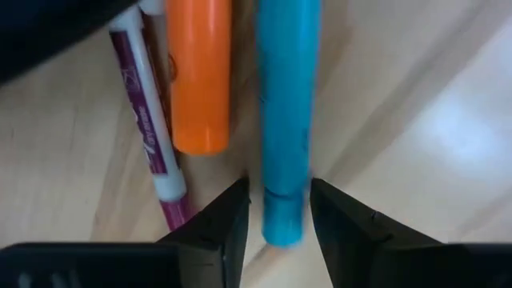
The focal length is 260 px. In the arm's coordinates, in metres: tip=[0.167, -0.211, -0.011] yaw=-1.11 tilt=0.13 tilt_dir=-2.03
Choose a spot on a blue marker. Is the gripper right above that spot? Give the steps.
Blue marker: at (289, 17)
Where the gripper would land: (281, 191)
Gap right in the picture ≈ -0.002 m
Gap up in the picture ≈ 0.066 m
Picture right, in the arm's axes = (cos(yaw), sin(yaw)) = (cos(-1.11), sin(-1.11)) = (0.445, -0.896)
Picture up, in the arm's axes = (-sin(yaw), cos(yaw)) = (0.896, 0.445)
Move = gap right × picture right + gap up × picture up = -0.002 × (0.445, -0.896) + 0.066 × (0.896, 0.445) = (0.058, 0.031) m
Target = tip + move = (0.167, -0.211) + (0.058, 0.031) = (0.225, -0.180) m
Length of the move = √(0.058² + 0.031²) = 0.066 m
Lined up (within 0.02 m)? 0.066 ≥ 0.02, so no
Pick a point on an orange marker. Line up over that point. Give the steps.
Orange marker: at (198, 17)
Where the gripper would land: (281, 191)
Gap right in the picture ≈ -0.027 m
Gap up in the picture ≈ 0.066 m
Picture right, in the arm's axes = (cos(yaw), sin(yaw)) = (cos(-1.11), sin(-1.11)) = (0.445, -0.896)
Picture up, in the arm's axes = (-sin(yaw), cos(yaw)) = (0.896, 0.445)
Move = gap right × picture right + gap up × picture up = -0.027 × (0.445, -0.896) + 0.066 × (0.896, 0.445) = (0.047, 0.054) m
Target = tip + move = (0.167, -0.211) + (0.047, 0.054) = (0.214, -0.157) m
Length of the move = √(0.047² + 0.054²) = 0.072 m
Lined up to begin with (within 0.02 m)? 0.072 ≥ 0.02, so no
